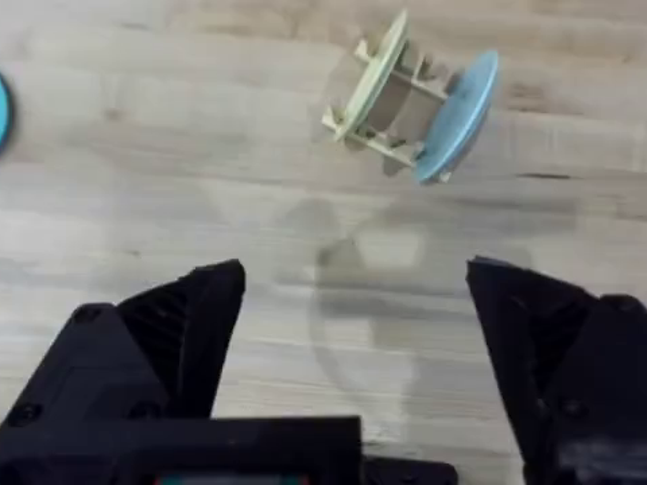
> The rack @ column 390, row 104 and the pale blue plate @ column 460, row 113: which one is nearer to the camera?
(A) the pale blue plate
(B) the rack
(A)
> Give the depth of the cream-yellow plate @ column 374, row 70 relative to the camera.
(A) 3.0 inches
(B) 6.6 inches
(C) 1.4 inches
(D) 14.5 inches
(D)
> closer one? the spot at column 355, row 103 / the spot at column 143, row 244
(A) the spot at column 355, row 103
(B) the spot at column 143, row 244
(A)
